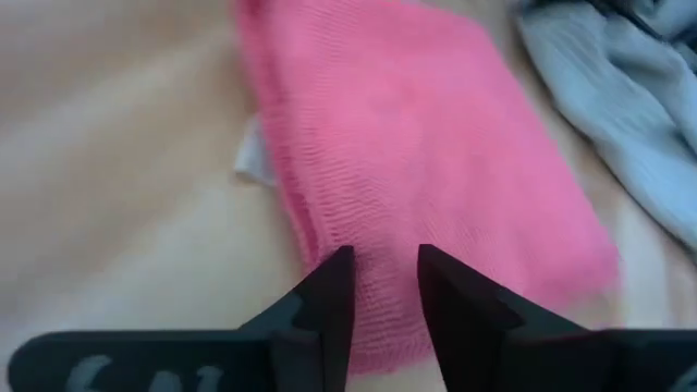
In the wrist image, what vertical offset does the small white tag have from the end effector's pointing axis, in cm?
up: 2.6 centimetres
Quick one: fingertip distance to the pink cloth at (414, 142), in cm?
5.8 centimetres
Operator check: the small white tag left or right of TCP?
left
remaining end effector advance to the small white tag, in cm?
1.9 centimetres
